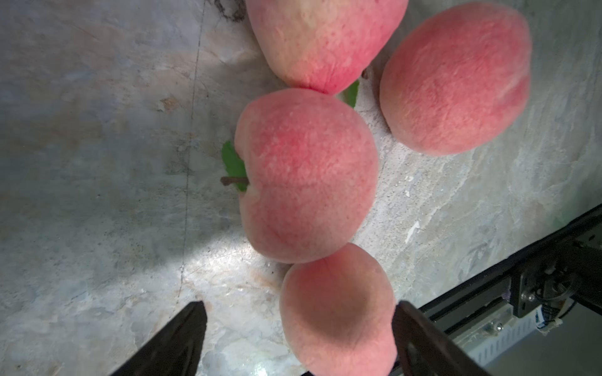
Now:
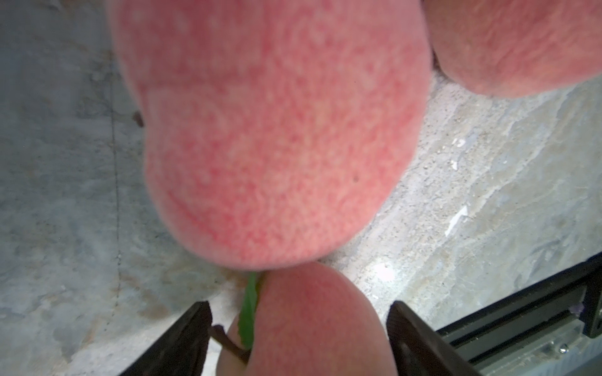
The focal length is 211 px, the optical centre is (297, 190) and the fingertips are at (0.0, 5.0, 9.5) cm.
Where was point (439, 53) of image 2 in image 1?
[391, 127]
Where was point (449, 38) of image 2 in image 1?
[395, 123]
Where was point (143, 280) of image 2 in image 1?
[197, 283]
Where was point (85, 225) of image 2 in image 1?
[162, 245]
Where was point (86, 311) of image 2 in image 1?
[155, 308]
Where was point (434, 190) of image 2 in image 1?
[395, 211]
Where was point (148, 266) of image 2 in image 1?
[201, 272]
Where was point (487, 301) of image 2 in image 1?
[440, 292]
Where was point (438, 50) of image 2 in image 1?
[390, 126]
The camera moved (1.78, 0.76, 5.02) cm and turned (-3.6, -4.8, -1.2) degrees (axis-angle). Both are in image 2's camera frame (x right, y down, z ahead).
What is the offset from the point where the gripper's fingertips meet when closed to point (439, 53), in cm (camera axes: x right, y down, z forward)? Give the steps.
In image 1: (391, 127)
Lens distortion: small
Corrected for the turn = (391, 127) rotated by (3.6, 4.8, 1.2) degrees = (417, 111)
Shift in y = 111 - 53 = 58 px
Pixels from centre = 111 - 190 = -79 px
Depth = (focal length × move down - pixels from centre × move ahead) / shift = (211 × 0.76 - (-79) × 5.02) / 58 = (160.36 - (-396.58)) / 58 = 556.94 / 58 = 9.6 cm
Right of the camera ≈ 6.5 cm
Down from the camera ≈ -5.9 cm
Offset = (right, down, depth) - fingertips = (6.5, -5.9, 9.6) - (0.0, 5.0, 9.5) = (6.5, -10.9, 0.1) cm
Between the fingers? no
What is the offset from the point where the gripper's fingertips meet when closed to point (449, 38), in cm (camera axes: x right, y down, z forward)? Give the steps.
In image 1: (395, 123)
Lens distortion: small
Corrected for the turn = (395, 123) rotated by (3.6, 4.8, 1.2) degrees = (422, 107)
Shift in y = 107 - 38 = 69 px
Pixels from centre = 107 - 190 = -83 px
Depth = (focal length × move down - pixels from centre × move ahead) / shift = (211 × 0.76 - (-83) × 5.02) / 69 = (160.36 - (-416.66)) / 69 = 577.02 / 69 = 8.4 cm
Right of the camera ≈ 6.1 cm
Down from the camera ≈ -5.7 cm
Offset = (right, down, depth) - fingertips = (6.1, -5.7, 8.4) - (0.0, 5.0, 9.5) = (6.1, -10.7, -1.1) cm
Between the fingers? no
